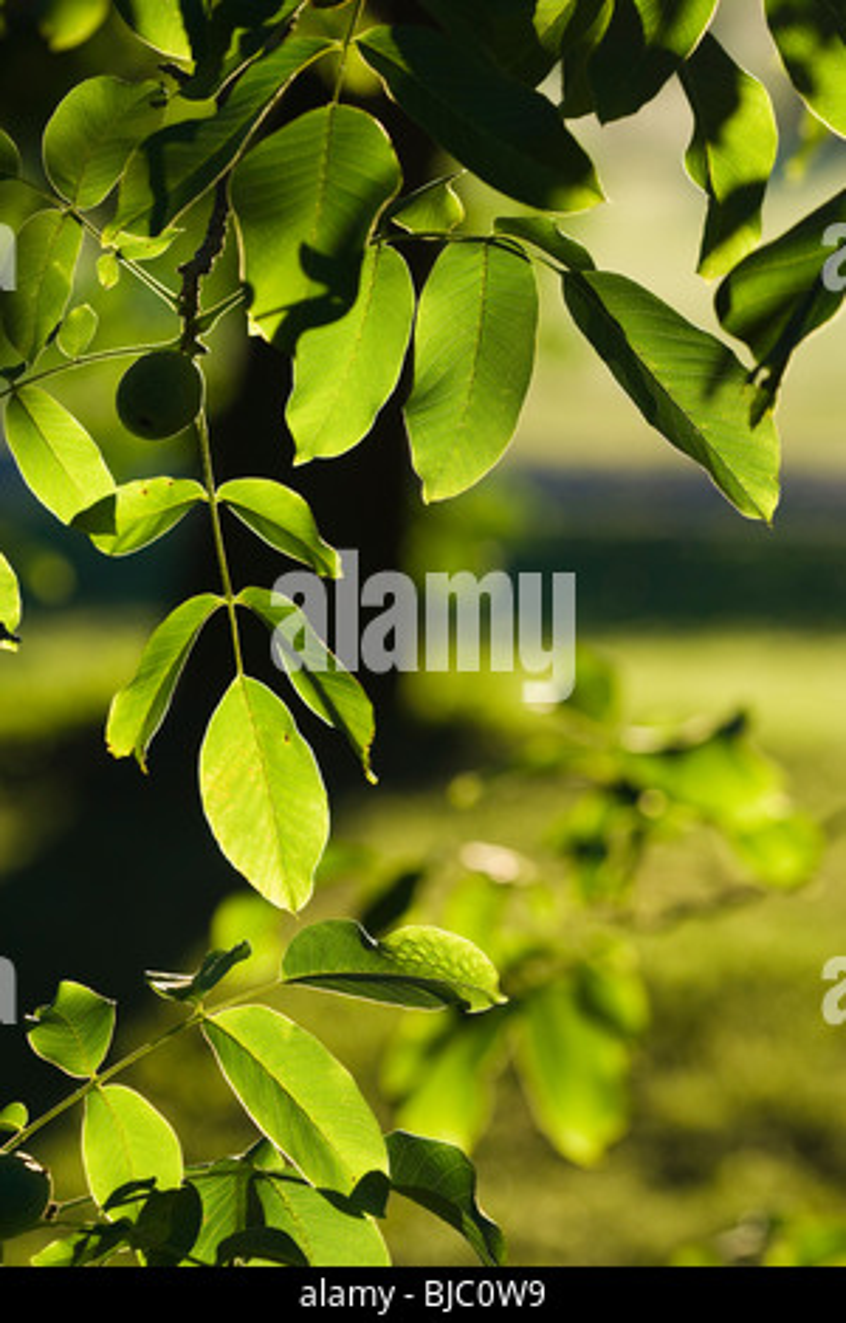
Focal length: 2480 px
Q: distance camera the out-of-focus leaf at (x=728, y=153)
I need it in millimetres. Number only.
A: 1109
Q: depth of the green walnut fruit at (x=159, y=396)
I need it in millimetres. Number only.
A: 1094
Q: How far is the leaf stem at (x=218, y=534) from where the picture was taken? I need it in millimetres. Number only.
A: 1173
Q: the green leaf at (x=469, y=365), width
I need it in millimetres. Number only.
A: 54
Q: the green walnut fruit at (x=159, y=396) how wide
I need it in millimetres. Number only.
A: 42
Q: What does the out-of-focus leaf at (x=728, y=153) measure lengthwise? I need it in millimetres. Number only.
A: 102
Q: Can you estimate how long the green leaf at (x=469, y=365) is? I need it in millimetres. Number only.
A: 117
